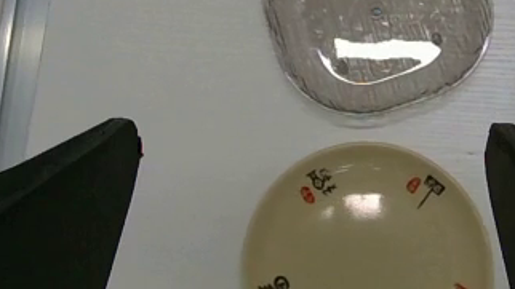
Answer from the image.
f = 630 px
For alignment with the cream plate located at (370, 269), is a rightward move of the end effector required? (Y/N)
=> Y
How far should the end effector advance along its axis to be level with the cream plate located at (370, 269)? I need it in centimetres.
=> 6.6 centimetres
